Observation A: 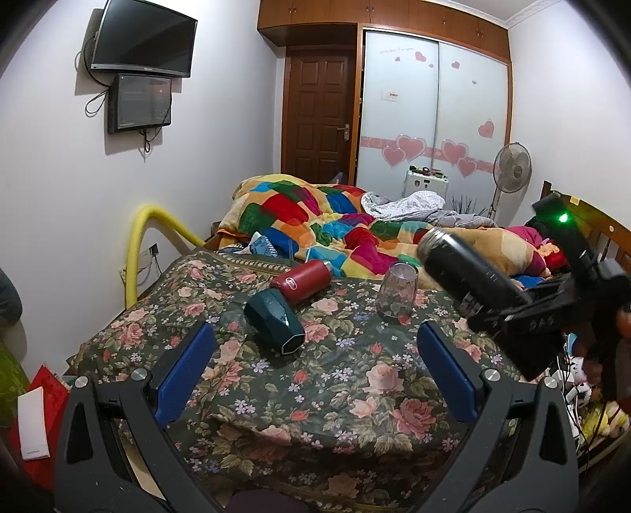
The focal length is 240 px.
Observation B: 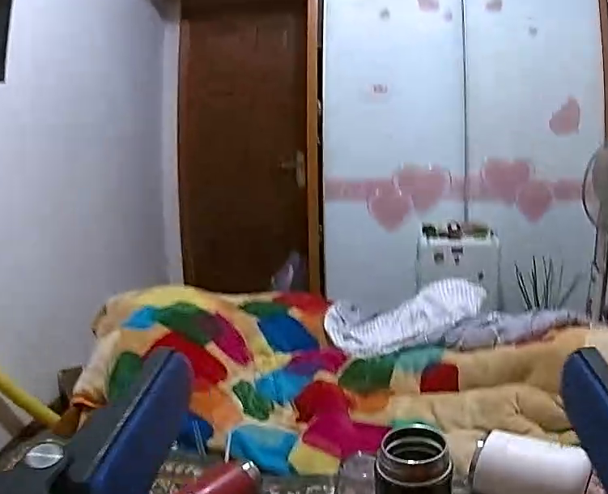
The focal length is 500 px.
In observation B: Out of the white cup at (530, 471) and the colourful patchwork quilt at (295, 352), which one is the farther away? the colourful patchwork quilt
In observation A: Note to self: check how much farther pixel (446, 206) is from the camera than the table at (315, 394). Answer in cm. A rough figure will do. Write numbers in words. one hundred eighty centimetres
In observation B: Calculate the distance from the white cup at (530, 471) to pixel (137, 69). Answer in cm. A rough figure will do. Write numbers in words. two hundred seventy-eight centimetres
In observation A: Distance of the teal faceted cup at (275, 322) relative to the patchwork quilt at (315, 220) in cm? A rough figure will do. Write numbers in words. sixty-five centimetres
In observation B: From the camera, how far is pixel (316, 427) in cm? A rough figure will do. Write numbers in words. eighty-five centimetres
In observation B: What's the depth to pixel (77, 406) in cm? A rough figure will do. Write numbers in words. one hundred one centimetres
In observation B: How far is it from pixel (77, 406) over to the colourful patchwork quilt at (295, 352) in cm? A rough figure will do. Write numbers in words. fifty-six centimetres
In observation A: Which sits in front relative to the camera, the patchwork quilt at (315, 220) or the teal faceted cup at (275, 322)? the teal faceted cup
